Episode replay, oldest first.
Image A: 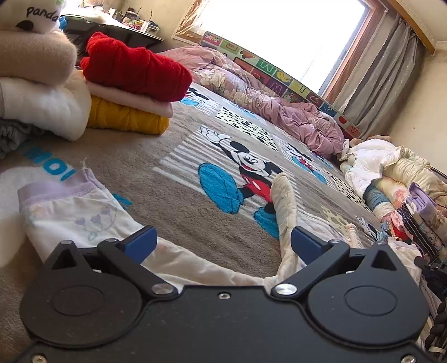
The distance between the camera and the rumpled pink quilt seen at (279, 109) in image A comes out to 1394 millimeters.
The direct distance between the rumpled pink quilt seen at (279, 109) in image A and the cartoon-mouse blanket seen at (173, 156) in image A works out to 1256 millimeters.
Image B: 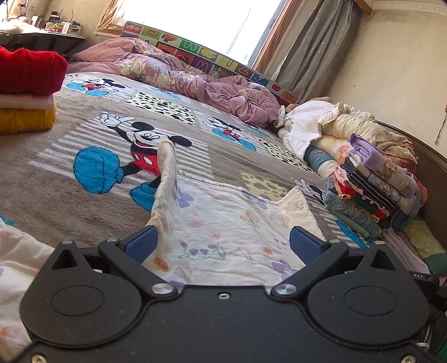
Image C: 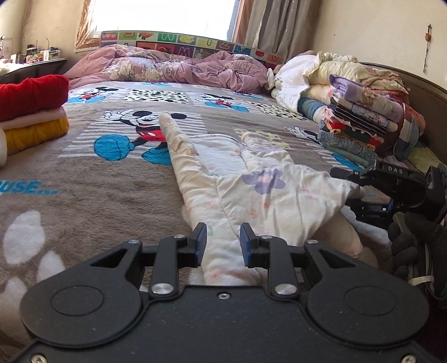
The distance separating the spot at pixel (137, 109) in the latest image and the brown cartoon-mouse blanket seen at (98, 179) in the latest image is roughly 425 millimeters.
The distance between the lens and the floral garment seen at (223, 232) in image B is 250 millimeters.
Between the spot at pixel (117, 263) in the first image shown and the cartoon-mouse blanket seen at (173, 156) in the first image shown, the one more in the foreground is the spot at pixel (117, 263) in the first image shown.
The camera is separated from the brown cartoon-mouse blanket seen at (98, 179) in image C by 249 millimeters.
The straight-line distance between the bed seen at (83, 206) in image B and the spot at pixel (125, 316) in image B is 191 millimeters.
